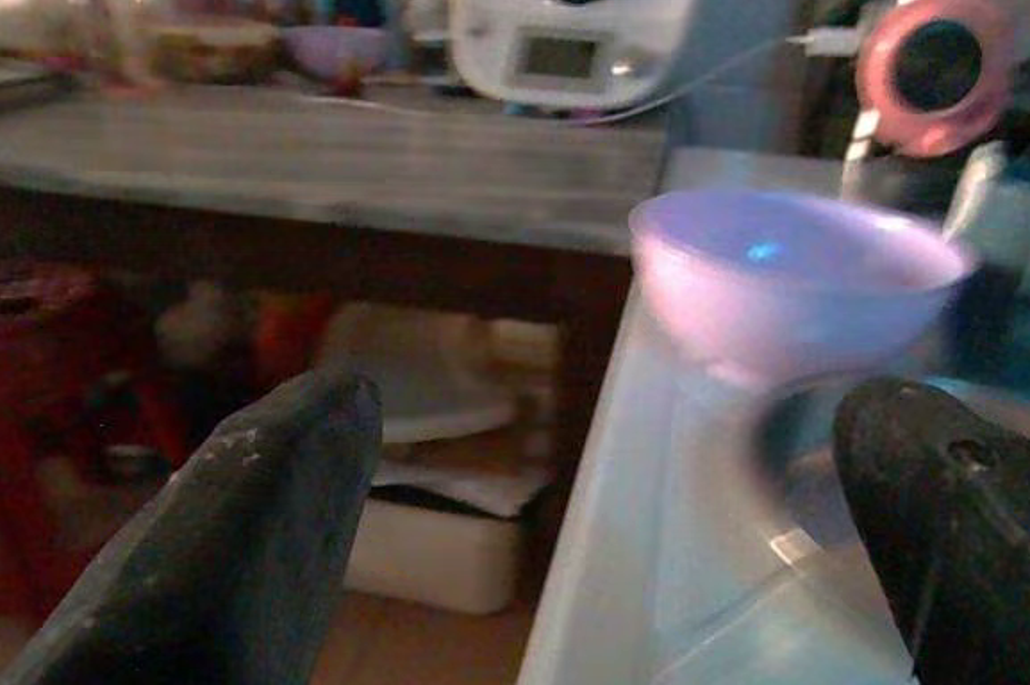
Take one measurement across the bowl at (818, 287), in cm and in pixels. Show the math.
Real size ~ 13.0 cm
Edge pixels: (641, 287), (957, 287)
Apparent size = 957 - 641 = 316 px
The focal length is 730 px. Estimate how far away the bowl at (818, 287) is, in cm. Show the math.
Distance from the camera = focal length * real size / apparent size = 730 * 13.0 / 316 = 30.0 cm
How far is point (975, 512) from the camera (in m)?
0.069
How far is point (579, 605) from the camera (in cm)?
21.2
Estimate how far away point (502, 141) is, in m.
0.767
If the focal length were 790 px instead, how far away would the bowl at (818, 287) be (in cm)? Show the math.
Distance from the camera = focal length * real size / apparent size = 790 * 13.0 / 316 = 32.5 cm
